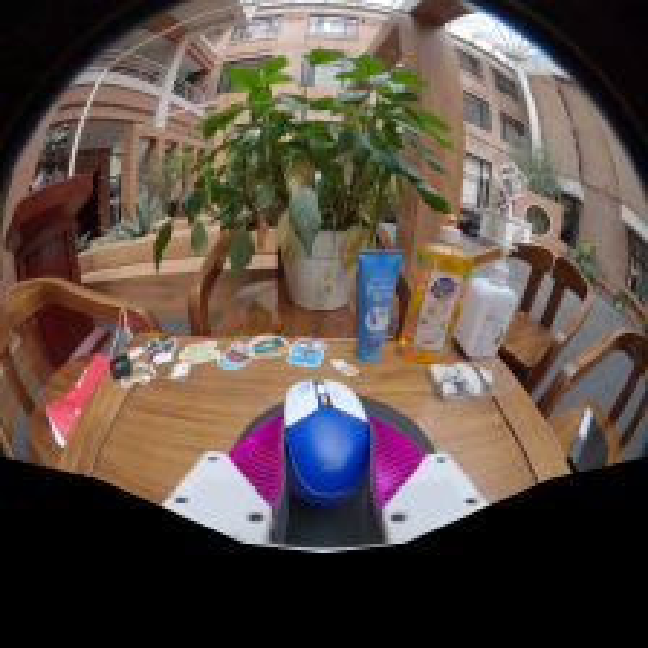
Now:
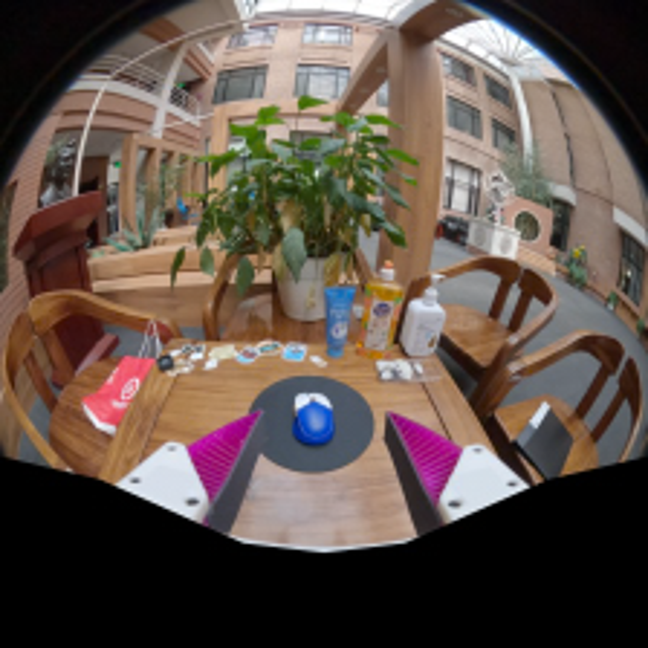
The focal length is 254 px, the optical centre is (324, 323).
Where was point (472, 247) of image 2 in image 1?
[484, 239]
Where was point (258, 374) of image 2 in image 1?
[250, 389]
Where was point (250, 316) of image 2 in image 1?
[250, 305]
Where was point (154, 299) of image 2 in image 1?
[147, 288]
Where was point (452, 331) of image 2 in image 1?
hidden
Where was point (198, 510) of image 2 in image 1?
on the gripper
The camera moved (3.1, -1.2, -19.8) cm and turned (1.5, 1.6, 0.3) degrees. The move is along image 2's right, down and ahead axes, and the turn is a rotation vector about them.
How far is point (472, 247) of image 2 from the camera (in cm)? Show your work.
Same point in image 1: (484, 239)
Lens distortion: too large to triangulate
Depth ≈ 497.6 cm
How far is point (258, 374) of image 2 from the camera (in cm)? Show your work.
Same point in image 1: (250, 389)
Lens distortion: small
Corrected for the turn = (250, 389) rotated by (-1.5, -1.6, -0.3) degrees = (242, 397)
Shift in y = 397 - 374 = 23 px
Pixels from centre = 397 - 323 = 74 px
Depth = (focal length × move down - pixels from centre × move ahead) / shift = (254 × (-1.2) - 74 × (-19.8)) / 23 = (-304.8 - (-1465.2)) / 23 = 1160.4 / 23 = 50.5 cm
